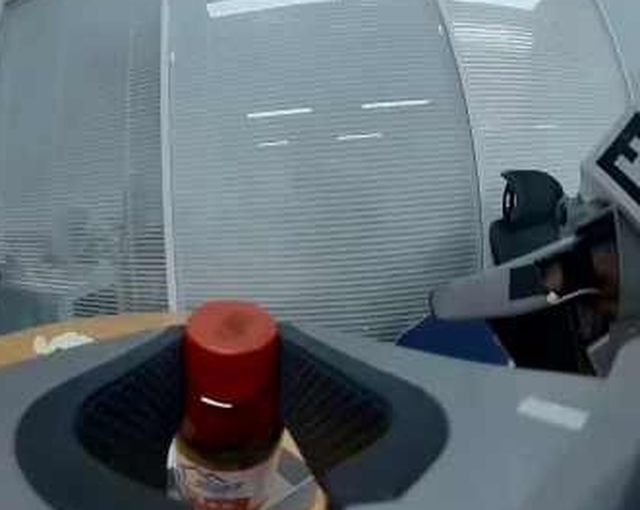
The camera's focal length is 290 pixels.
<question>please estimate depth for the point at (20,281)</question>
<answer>89.1cm</answer>
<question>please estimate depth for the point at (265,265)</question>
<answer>99.4cm</answer>
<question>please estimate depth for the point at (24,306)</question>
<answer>91.2cm</answer>
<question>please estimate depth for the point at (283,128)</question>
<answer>92.8cm</answer>
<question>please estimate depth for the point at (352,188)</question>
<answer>98.7cm</answer>
